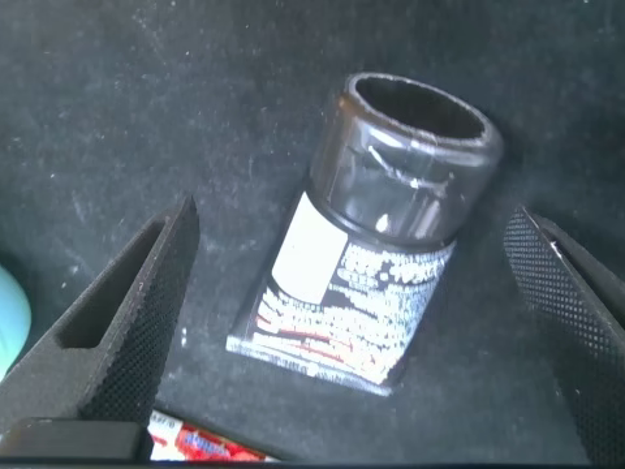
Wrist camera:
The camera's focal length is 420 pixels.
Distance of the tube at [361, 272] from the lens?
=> That's 12.1 cm.
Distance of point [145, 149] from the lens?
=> That's 15.5 cm.
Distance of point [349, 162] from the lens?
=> That's 10.5 cm.
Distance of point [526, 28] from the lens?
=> That's 12.2 cm.
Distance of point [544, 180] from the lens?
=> That's 13.9 cm.
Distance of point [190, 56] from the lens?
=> That's 13.8 cm.
